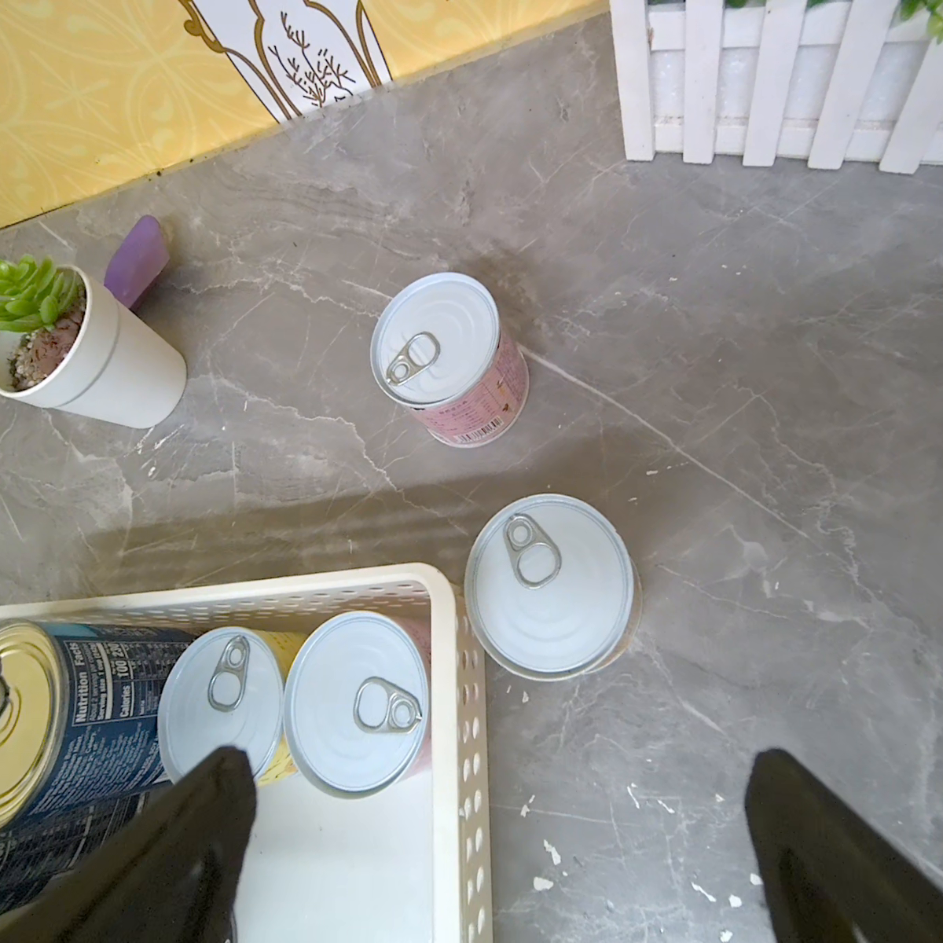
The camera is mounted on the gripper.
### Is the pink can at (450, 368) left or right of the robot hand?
Looks like left.

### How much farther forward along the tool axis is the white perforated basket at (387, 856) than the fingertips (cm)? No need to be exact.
About 10 centimetres along the axis.

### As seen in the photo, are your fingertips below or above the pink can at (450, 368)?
The fingertips appear below the pink can at (450, 368) in the photo.

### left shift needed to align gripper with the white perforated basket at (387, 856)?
yes

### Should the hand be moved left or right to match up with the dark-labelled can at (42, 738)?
Easy: left.

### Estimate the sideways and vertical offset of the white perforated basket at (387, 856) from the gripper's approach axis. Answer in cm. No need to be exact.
You'd move 6 centimetres left and 21 centimetres down.

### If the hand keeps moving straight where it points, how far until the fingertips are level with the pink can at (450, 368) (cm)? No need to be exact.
21 centimetres along the approach axis.

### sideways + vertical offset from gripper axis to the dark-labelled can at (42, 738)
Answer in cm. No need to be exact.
The gripper should go 20 centimetres left and 11 centimetres down.

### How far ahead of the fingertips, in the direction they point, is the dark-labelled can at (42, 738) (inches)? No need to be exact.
Close to 4 inches.

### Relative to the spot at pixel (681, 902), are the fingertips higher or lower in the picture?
The fingertips are higher in the picture.

